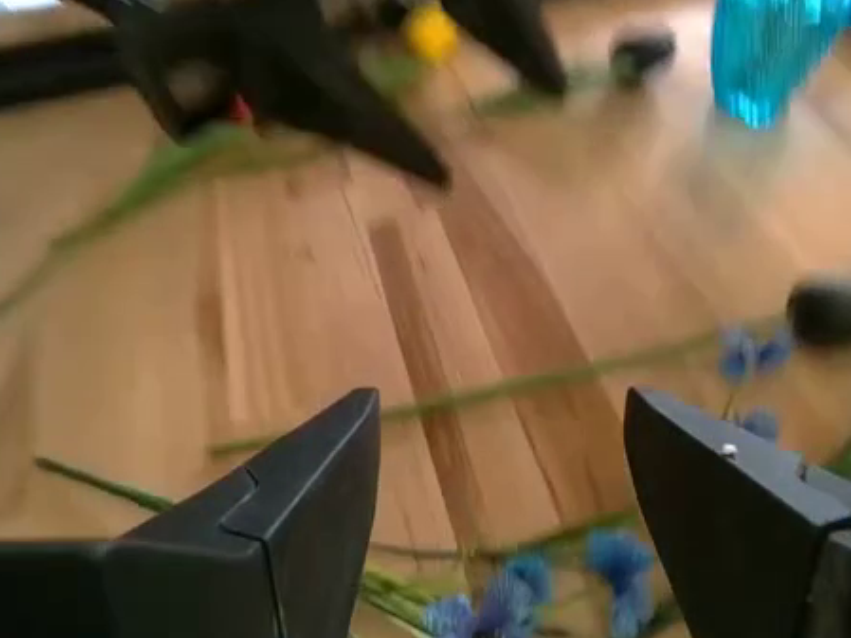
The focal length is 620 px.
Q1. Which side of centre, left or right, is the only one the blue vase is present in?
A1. Right.

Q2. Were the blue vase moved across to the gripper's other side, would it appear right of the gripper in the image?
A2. No.

